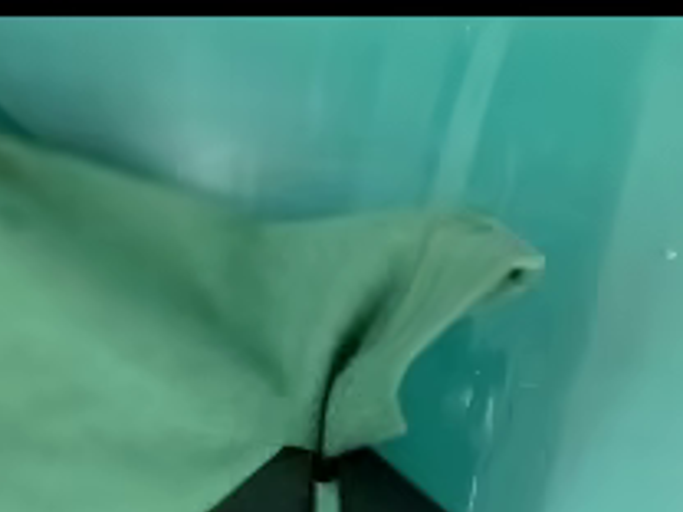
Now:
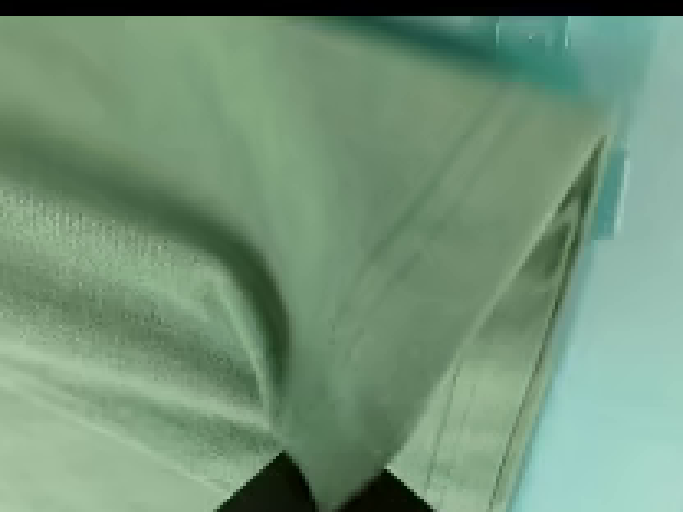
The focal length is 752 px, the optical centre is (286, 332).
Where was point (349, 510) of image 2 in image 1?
on the gripper
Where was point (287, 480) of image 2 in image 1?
on the gripper
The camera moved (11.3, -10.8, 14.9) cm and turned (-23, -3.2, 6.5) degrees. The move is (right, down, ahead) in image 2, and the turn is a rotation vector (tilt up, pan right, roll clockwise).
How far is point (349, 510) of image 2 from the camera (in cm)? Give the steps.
In image 1: it moves with the camera, so can't triangulate
Estimated depth ~ 12.7 cm
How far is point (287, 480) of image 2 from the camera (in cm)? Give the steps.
In image 1: it moves with the camera, so can't triangulate
Estimated depth ~ 13.6 cm
